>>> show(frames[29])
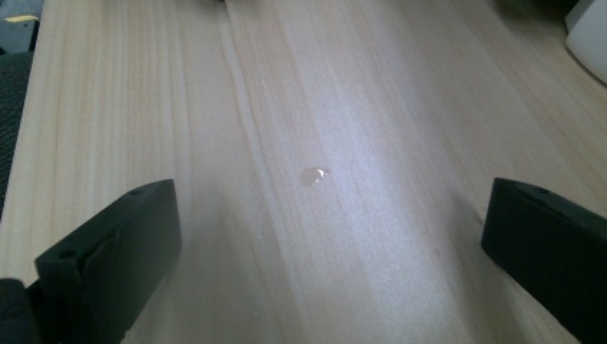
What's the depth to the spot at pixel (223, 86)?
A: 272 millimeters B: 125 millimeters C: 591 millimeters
B
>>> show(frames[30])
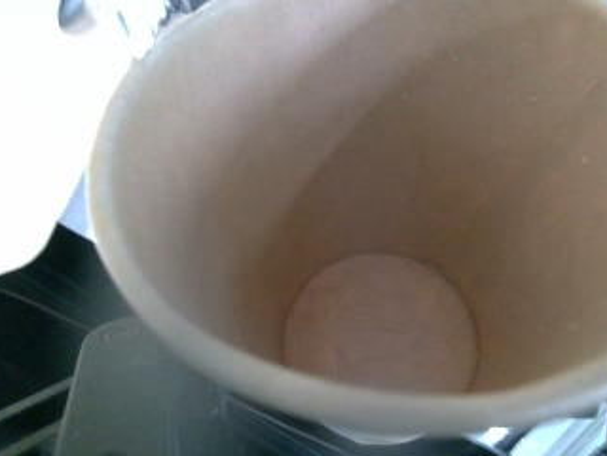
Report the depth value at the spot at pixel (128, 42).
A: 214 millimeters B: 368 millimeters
B
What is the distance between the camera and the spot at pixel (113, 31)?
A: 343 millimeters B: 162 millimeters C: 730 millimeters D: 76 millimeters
A
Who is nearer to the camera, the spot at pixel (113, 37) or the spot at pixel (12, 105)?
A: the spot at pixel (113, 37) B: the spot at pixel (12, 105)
B
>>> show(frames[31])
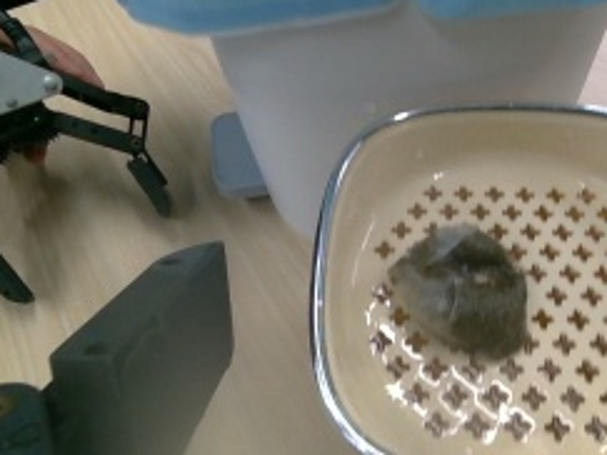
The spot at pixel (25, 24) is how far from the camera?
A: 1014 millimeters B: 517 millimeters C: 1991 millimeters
B
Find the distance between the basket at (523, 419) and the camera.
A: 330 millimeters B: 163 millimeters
B
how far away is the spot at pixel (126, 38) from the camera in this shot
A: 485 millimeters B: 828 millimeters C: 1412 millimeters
A
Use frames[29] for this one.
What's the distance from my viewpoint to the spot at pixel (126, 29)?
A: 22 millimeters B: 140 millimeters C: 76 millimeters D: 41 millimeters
B
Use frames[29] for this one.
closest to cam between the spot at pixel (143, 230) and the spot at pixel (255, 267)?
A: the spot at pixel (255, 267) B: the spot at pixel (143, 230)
B
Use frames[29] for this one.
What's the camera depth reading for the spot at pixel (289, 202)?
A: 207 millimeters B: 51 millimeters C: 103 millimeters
C
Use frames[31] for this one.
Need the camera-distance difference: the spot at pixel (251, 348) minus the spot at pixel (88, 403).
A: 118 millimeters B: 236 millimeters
B
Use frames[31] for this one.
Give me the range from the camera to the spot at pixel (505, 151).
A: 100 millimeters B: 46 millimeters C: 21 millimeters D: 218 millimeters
D
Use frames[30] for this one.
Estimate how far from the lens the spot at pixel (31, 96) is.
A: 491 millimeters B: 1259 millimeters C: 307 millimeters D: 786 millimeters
C
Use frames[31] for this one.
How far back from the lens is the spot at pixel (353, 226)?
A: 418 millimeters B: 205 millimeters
B
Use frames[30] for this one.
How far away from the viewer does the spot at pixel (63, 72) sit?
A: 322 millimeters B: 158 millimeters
A
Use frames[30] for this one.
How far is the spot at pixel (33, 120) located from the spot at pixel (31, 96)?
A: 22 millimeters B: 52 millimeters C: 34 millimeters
A
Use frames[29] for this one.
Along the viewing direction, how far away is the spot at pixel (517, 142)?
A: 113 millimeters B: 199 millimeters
A
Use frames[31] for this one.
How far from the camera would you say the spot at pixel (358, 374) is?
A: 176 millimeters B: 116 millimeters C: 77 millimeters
A
